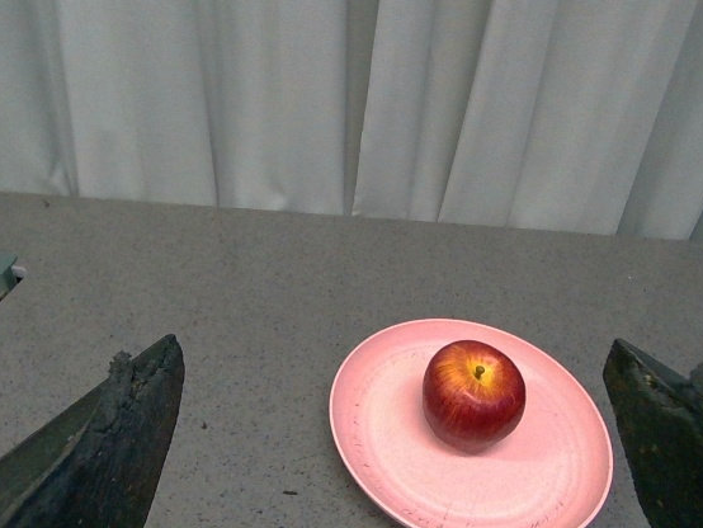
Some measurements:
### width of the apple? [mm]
76 millimetres

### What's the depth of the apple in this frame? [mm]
374 millimetres

